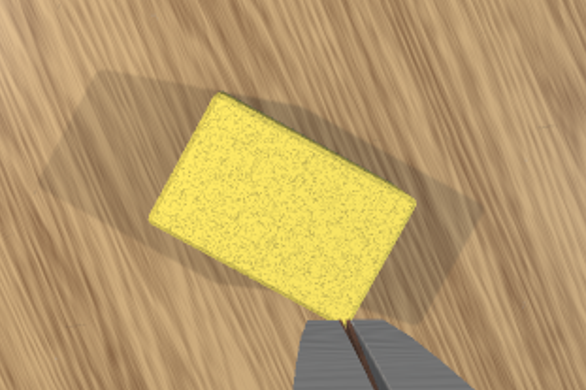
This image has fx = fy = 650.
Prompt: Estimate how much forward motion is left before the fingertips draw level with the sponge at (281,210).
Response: 10.8 centimetres.

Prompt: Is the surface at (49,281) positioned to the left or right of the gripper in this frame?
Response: Left.

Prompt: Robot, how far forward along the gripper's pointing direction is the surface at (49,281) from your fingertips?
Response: 14.3 centimetres.

